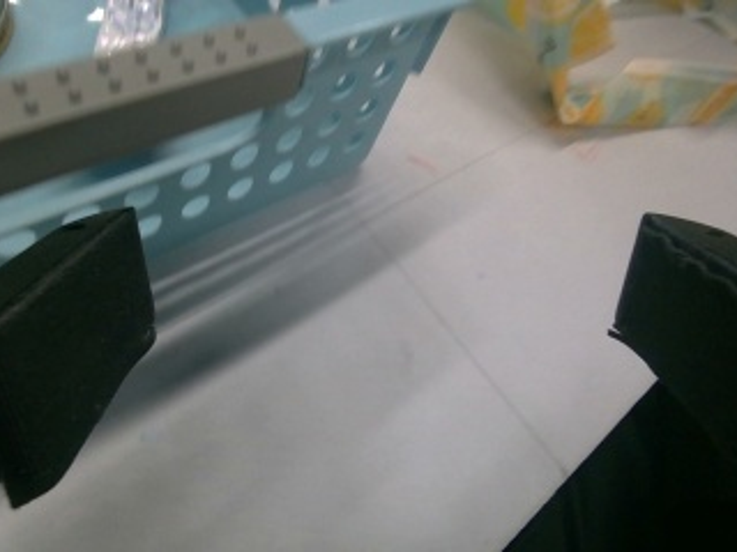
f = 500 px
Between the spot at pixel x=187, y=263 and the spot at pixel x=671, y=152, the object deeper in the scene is the spot at pixel x=671, y=152.
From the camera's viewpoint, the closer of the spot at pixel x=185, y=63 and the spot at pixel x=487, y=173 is the spot at pixel x=185, y=63.
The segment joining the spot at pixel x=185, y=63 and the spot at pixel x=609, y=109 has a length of 22 centimeters.
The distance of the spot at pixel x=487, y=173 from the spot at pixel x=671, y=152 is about 11 centimeters.
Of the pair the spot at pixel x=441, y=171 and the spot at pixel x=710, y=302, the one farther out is the spot at pixel x=441, y=171.
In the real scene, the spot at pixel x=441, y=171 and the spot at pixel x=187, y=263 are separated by 11 centimeters, point to point.
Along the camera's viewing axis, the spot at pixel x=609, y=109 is 24 centimeters out.
